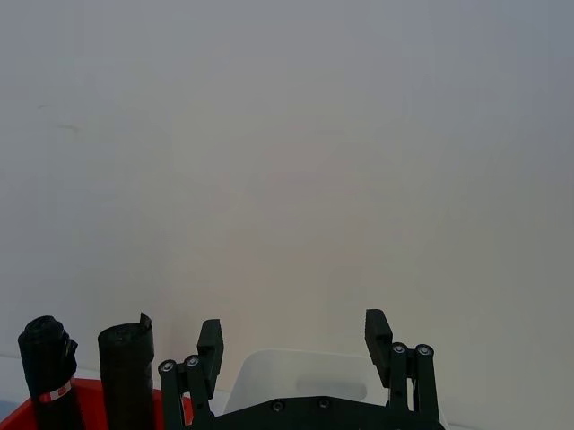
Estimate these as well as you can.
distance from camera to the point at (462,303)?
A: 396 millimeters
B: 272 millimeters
A: 396 millimeters
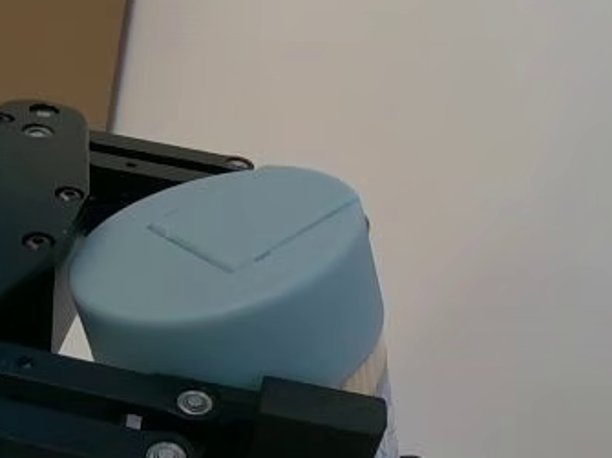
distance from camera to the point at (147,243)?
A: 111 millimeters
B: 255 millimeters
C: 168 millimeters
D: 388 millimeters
A: 111 millimeters
